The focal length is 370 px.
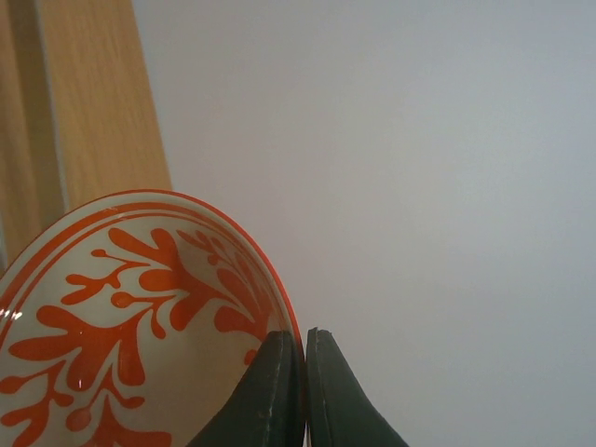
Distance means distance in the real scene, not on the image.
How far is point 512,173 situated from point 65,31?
500 millimetres

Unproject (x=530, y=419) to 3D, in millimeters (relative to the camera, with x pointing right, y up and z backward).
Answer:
(319, -270, -492)

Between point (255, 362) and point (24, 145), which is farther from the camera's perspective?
point (24, 145)

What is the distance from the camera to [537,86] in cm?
41.1

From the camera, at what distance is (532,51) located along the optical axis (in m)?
0.41

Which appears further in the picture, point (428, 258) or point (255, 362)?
point (428, 258)

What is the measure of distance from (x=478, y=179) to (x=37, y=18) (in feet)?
1.57

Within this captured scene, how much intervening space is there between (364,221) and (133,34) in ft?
1.25

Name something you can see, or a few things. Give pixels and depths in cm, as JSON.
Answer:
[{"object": "red-patterned bowl", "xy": [121, 317], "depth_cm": 13.6}]

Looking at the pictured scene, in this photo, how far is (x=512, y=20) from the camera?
0.40 m

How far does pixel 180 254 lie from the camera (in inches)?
5.34

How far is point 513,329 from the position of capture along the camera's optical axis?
47.2 cm

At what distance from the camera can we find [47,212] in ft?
0.94

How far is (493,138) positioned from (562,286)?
204 mm

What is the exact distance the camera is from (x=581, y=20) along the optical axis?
1.280 ft

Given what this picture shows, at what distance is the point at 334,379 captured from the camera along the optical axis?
6.5cm

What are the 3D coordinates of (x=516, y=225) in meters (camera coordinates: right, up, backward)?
(0.271, -0.006, -0.446)

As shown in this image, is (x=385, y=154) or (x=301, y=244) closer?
(x=385, y=154)
